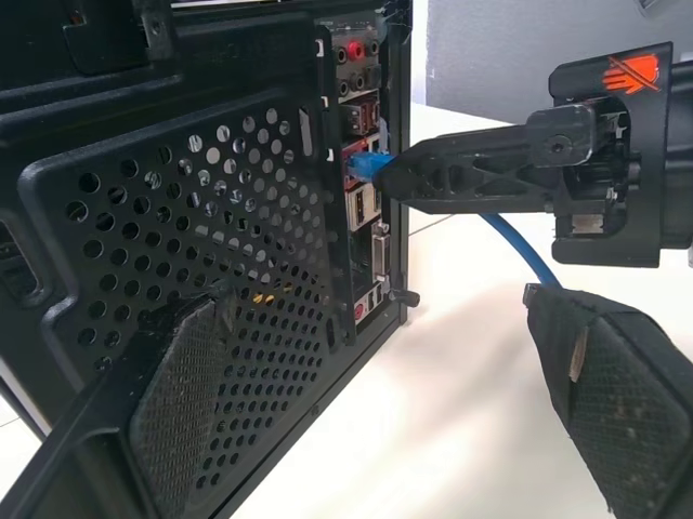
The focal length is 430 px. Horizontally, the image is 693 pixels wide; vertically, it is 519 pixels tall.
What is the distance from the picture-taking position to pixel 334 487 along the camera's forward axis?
0.632ft

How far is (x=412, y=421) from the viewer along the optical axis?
219mm

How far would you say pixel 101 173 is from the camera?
105mm

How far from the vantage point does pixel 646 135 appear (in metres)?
0.110

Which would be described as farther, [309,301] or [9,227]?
[309,301]

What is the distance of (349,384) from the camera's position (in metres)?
0.242

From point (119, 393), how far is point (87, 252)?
0.061 m

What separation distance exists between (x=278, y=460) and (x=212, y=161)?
14.5 cm

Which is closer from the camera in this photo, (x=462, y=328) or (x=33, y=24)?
(x=33, y=24)

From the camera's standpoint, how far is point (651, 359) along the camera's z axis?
6.4 cm

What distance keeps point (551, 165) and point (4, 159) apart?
13.3 cm

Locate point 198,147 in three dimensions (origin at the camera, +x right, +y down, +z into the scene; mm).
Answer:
(-44, -34, 125)

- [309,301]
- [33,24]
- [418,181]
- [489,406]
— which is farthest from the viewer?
[489,406]

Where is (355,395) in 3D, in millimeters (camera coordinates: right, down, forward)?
(5, 74, 235)

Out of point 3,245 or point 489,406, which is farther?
point 489,406

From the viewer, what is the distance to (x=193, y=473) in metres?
0.075

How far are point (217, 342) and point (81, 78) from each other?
0.069 meters

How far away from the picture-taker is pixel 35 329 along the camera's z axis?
0.337ft

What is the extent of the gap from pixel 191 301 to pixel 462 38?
71.5 centimetres

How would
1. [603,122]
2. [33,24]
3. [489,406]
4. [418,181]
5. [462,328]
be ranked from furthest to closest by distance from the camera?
[462,328], [489,406], [418,181], [603,122], [33,24]

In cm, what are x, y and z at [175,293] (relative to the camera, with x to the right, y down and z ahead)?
(-5.3, 1.0, 13.3)

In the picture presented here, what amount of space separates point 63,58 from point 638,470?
13.5 centimetres

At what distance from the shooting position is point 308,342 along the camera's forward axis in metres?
0.201
